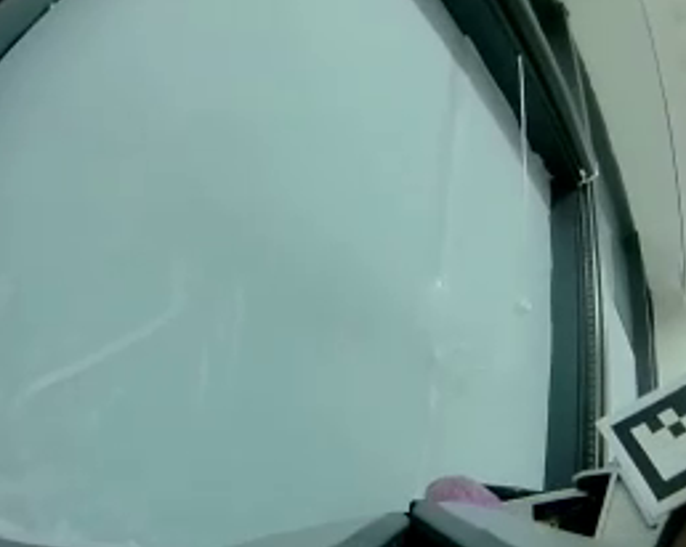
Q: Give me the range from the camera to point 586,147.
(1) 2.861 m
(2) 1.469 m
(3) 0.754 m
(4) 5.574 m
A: 3
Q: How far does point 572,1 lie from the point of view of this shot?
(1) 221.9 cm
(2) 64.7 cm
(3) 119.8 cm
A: 3
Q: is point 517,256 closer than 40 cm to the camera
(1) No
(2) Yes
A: 1
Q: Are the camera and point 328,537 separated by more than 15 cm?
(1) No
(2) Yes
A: 1
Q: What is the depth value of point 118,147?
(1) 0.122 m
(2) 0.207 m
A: 2
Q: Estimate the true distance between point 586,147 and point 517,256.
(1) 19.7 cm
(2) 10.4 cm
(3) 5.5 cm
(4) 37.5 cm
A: 4
